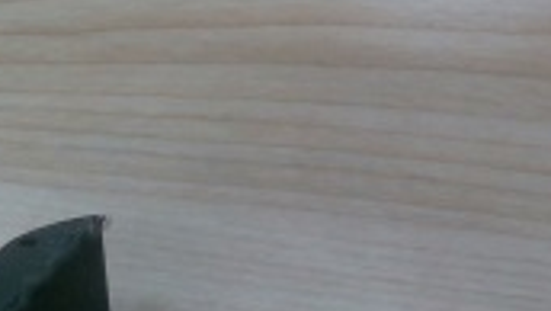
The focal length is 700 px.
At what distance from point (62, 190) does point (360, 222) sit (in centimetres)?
5.0

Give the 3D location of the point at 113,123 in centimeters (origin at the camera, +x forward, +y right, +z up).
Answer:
(12.6, -2.8, 0.5)

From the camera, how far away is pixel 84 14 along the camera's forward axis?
14.0 centimetres

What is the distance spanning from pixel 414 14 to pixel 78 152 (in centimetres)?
6.8

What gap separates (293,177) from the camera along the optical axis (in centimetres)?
11.8

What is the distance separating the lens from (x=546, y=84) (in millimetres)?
125

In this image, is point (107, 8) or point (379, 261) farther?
point (107, 8)

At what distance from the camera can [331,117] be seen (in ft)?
0.408

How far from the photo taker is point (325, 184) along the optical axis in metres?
0.117

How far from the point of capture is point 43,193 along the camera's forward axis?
0.391ft

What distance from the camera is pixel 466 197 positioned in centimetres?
11.4

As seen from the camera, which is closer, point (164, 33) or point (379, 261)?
point (379, 261)

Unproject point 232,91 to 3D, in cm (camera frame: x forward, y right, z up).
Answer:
(12.9, -0.8, 1.1)

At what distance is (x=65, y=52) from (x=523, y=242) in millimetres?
90

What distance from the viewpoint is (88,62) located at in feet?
0.439

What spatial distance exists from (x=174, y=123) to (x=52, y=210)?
0.025 metres

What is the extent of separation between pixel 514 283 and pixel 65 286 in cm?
6.7

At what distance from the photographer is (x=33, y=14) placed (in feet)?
0.462

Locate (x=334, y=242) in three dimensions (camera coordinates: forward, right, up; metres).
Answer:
(0.111, 0.010, -0.014)
